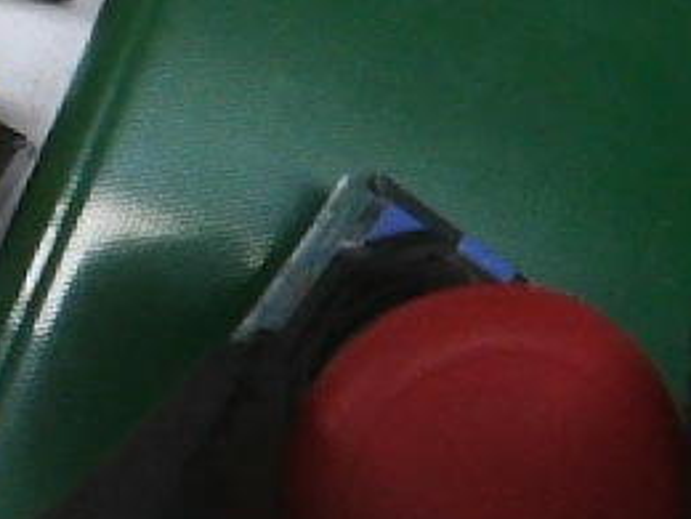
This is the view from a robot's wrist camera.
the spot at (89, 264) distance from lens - 21 centimetres
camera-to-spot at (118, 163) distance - 21 centimetres
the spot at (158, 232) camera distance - 21 centimetres
